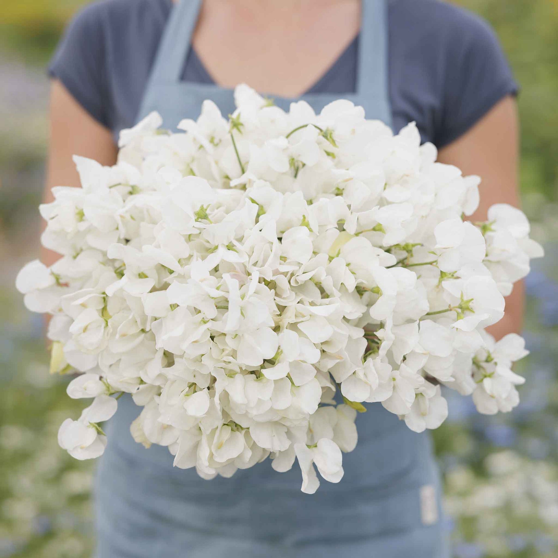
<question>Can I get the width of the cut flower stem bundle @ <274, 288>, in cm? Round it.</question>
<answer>32 centimetres</answer>
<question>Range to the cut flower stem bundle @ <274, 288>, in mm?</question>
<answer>590 millimetres</answer>
